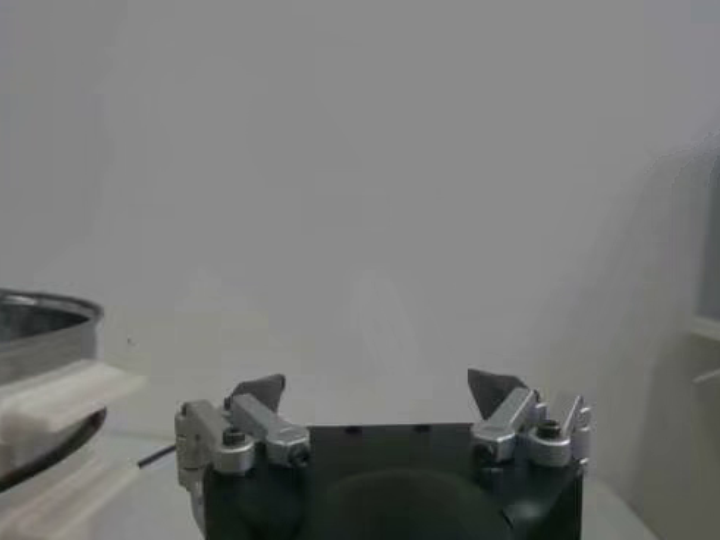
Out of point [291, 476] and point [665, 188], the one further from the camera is point [665, 188].
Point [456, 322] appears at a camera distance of 25.5 in.
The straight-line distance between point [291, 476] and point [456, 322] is 20.8 in.
